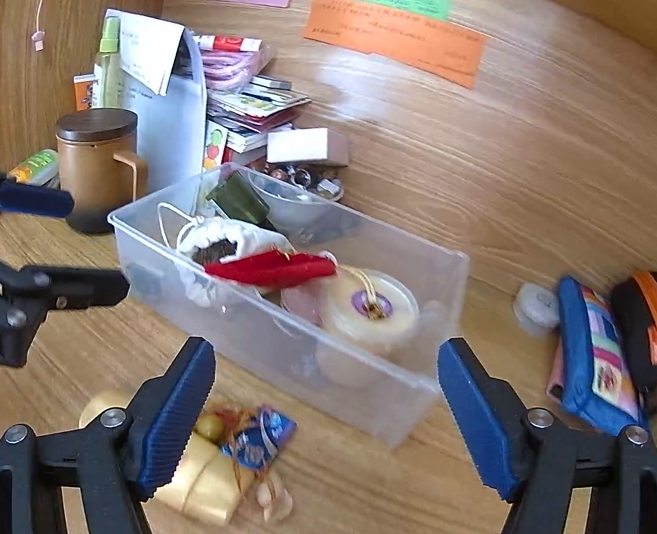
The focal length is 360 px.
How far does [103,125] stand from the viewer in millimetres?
275

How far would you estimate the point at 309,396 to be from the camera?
0.778ft

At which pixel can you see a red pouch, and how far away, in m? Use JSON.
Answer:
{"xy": [271, 268], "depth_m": 0.218}

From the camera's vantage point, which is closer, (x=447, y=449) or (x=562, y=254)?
(x=447, y=449)

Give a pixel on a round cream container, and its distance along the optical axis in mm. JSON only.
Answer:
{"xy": [372, 311], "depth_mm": 237}

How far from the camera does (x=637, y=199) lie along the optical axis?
297 millimetres

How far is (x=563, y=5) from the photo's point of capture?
24.2cm

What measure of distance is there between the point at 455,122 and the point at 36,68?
512 mm

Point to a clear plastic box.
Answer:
[390,391]

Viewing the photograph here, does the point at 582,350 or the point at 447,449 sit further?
the point at 582,350

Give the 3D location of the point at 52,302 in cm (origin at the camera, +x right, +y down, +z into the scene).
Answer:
(-10.4, 1.5, 10.9)

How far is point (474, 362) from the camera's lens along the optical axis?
0.096 meters

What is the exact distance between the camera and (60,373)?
0.653 feet

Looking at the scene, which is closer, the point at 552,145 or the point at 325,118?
the point at 552,145

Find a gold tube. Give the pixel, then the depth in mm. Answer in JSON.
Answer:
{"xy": [206, 480], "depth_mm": 159}

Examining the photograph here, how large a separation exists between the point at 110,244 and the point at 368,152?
0.305 m

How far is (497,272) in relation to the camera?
41.3 centimetres

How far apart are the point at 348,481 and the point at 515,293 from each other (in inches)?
12.67

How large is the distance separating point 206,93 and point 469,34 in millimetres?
279

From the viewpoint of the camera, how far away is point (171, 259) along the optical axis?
223mm

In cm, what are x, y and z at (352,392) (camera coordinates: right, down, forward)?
(1.4, 7.6, 21.3)

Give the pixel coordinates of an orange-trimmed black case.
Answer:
(656,332)

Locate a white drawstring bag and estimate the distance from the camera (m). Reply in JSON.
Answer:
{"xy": [224, 237], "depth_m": 0.268}
